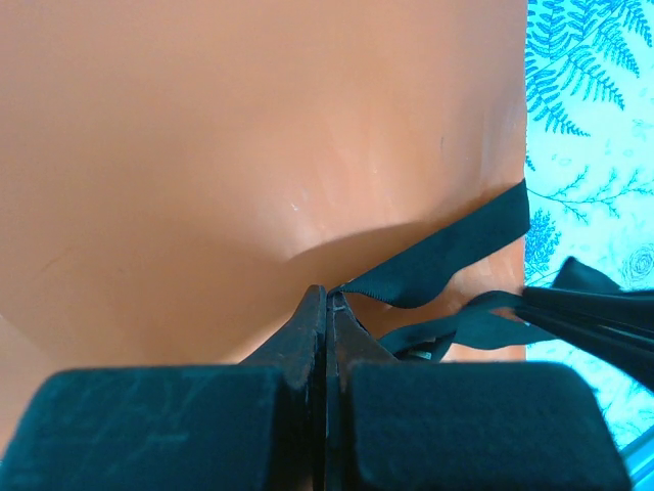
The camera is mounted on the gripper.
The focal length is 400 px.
1. Depth to the ribbon @ 450,254, please.
18.3 centimeters
2. i need the depth for the paper @ 255,153
15.1 centimeters
3. When you look at this picture and think about how far things are from the camera, which would you say is nearer, the spot at 204,37 or the spot at 352,109?
the spot at 204,37
4. What's the camera's distance to the spot at 275,20?
14.4 centimeters
5. At what distance from the camera does the spot at 155,335 appear?
15.3 centimeters
6. Give an estimate of the distance between the paper @ 255,153 and the ribbon @ 450,254.
9.8 centimeters
7. depth of the spot at 181,248
14.9 centimeters
8. Report the depth value at the spot at 505,147.
19.6 centimeters
